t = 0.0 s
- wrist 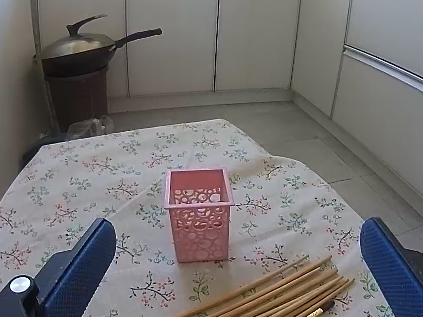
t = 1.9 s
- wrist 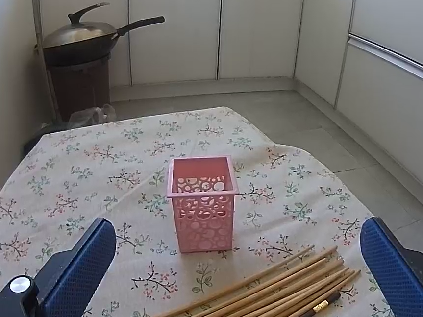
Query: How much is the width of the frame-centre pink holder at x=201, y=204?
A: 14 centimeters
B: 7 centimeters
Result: B: 7 centimeters
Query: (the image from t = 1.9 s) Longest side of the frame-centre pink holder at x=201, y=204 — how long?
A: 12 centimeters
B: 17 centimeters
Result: A: 12 centimeters
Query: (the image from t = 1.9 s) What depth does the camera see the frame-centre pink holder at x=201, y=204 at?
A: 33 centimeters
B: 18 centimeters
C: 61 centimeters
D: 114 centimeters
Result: A: 33 centimeters
